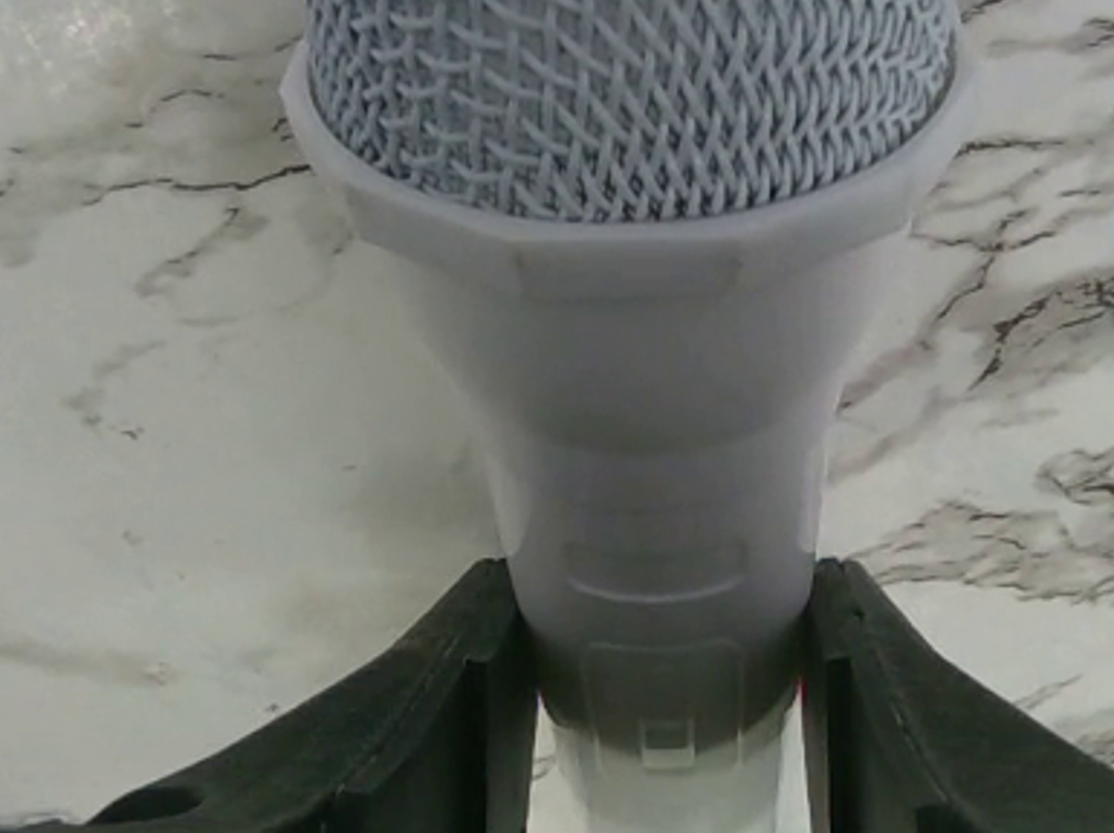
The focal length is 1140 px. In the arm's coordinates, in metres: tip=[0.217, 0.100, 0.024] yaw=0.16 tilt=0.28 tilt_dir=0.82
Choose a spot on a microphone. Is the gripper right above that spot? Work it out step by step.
Microphone: pixel (629, 70)
Going straight down, the gripper lands at: (676, 587)
Gap right in the picture ~ -0.008 m
Gap up in the picture ~ 0.085 m
Picture right, in the arm's axes = (cos(yaw), sin(yaw)) = (cos(0.16), sin(0.16)) = (0.987, 0.159)
Picture up, in the arm's axes = (-sin(yaw), cos(yaw)) = (-0.159, 0.987)
Move = gap right * picture right + gap up * picture up = -0.008 * (0.987, 0.159) + 0.085 * (-0.159, 0.987) = (-0.021, 0.083) m
Target = tip + move = (0.217, 0.100) + (-0.021, 0.083) = (0.196, 0.183) m
Distance to move = sqrt((-0.021)**2 + 0.083**2) = 0.086 m
Lined up (within 0.02 m)? 0.086 >= 0.02, so no
